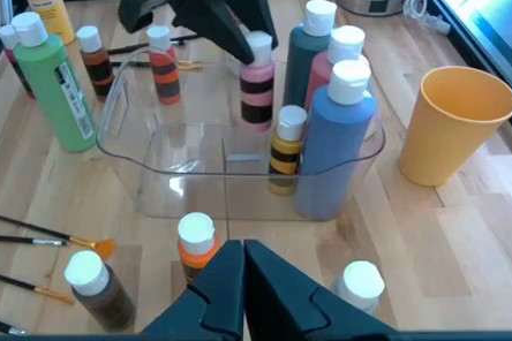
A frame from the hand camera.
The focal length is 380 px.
**the smooth white cap at column 85, row 272, width
Tell me briefly.**
Maybe 1.2in.

**Which one's nearer, the yellow bottle at column 55, row 23 or the smooth white cap at column 85, row 272? Tell me briefly.**
The smooth white cap is in front.

